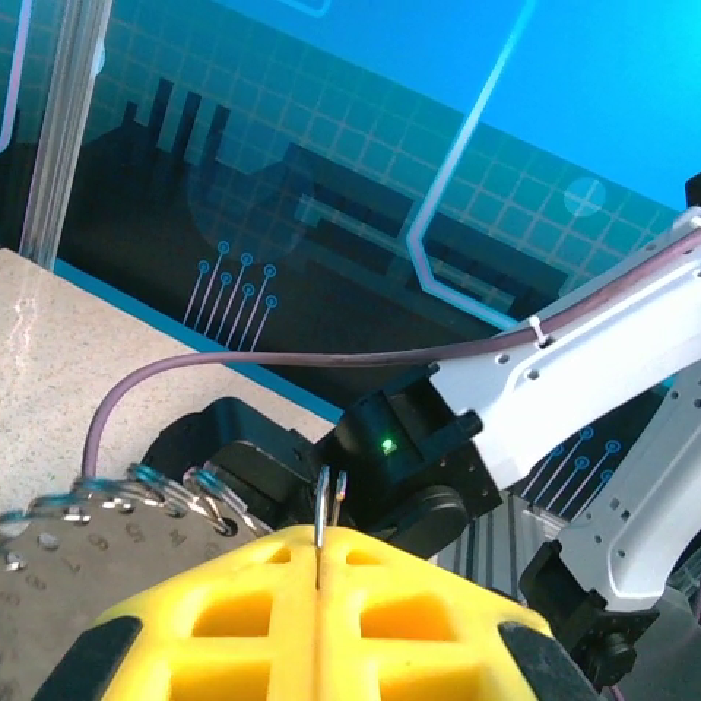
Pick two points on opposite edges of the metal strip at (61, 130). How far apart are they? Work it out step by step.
Actual span ≈ 5.1 cm
Endpoints: (43, 127), (82, 134)
Span in the image = √((82 - 43)² + (134 - 127)²) = 40 px
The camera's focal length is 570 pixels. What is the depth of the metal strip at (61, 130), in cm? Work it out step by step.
Depth = focal length × actual span / span in the image = 570 × 5.1 / 40 = 72.7 cm
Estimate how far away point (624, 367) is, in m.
0.282
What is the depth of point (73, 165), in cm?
80.3
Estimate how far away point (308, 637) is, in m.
0.060
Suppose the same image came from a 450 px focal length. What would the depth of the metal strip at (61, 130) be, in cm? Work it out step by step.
Depth = focal length × actual span / span in the image = 450 × 5.1 / 40 = 57.4 cm
